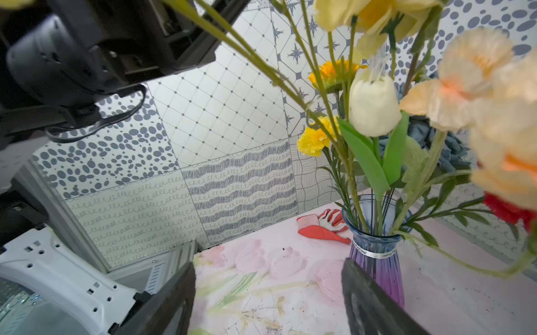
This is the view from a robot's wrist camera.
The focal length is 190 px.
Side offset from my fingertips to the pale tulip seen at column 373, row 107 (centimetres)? Something like 8.4 centimetres right.
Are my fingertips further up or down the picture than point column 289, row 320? In the picture, the fingertips appear further up.
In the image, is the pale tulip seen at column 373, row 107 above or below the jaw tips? In the image, the pale tulip seen at column 373, row 107 is above the jaw tips.
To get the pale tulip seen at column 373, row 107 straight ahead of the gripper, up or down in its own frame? It's up in the gripper's frame.
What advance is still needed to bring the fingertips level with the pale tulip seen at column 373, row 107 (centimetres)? About 8.9 centimetres, forward only.
